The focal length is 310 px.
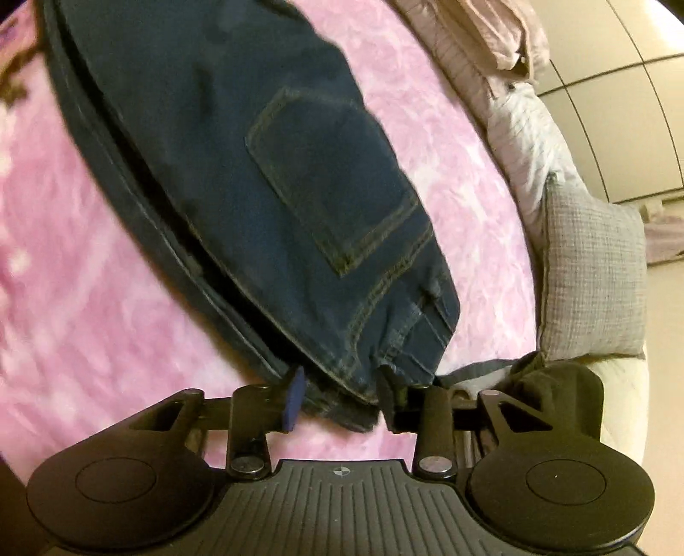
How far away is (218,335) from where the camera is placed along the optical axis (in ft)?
0.59

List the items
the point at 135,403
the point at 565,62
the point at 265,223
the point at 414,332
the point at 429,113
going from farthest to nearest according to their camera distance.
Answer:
the point at 565,62
the point at 429,113
the point at 414,332
the point at 265,223
the point at 135,403

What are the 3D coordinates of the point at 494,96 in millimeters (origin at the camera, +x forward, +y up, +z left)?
(504, 393, -320)

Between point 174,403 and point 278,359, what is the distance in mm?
119

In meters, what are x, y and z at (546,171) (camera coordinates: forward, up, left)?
(0.565, 0.265, -0.469)

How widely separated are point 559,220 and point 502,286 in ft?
0.77

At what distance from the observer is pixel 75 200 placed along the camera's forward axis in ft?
0.42

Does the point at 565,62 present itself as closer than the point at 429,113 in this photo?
No

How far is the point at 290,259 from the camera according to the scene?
0.21 metres

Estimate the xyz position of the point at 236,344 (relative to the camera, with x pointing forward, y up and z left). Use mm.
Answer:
(186, -33, 61)

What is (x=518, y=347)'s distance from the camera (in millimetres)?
516

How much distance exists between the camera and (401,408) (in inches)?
3.66

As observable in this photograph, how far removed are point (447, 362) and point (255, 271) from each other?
25.2 centimetres

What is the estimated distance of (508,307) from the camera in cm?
50.5

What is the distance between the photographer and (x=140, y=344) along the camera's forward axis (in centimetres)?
14.8

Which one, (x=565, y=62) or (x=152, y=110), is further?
(x=565, y=62)

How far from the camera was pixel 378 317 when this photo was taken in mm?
254

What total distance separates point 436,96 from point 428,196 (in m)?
0.27

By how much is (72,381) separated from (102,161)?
0.13 meters

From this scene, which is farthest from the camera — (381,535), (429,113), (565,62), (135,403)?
(565,62)

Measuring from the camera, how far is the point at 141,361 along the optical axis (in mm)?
147

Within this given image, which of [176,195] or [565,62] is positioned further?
[565,62]

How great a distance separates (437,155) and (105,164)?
0.41m
